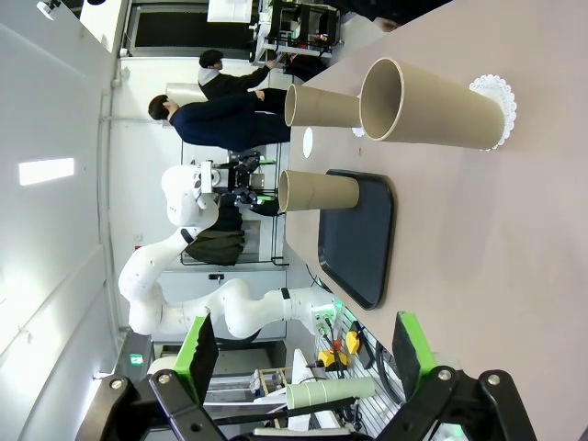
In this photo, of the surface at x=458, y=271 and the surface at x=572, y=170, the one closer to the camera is the surface at x=572, y=170.
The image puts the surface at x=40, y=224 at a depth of 7.4 feet.
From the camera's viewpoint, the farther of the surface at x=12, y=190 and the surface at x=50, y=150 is the surface at x=50, y=150.
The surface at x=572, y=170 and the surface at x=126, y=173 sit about 15.0 feet from each other.
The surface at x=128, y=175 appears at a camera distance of 13.1 feet.
